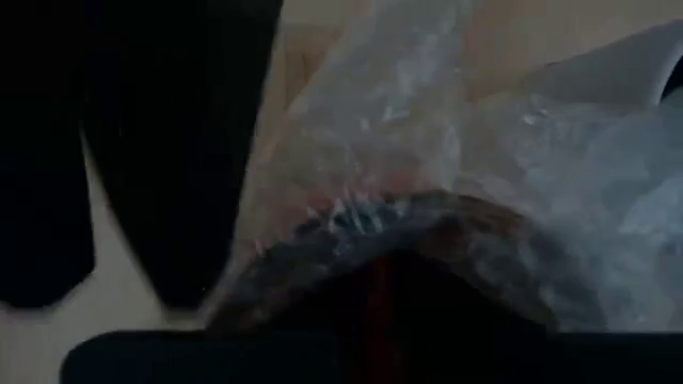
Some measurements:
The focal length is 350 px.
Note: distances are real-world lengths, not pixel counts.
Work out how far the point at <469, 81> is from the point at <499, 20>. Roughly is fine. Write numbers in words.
Three centimetres
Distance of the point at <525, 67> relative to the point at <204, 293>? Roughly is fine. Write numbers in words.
Nineteen centimetres
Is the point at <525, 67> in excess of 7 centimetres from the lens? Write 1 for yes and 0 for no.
1
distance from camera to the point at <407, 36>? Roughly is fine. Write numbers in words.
Sixteen centimetres
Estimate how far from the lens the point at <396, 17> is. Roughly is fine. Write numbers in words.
Sixteen centimetres
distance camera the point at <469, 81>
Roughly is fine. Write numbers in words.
Seventeen centimetres
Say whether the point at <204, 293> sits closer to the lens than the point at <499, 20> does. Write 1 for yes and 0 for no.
1
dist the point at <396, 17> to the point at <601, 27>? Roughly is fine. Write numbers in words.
Eleven centimetres
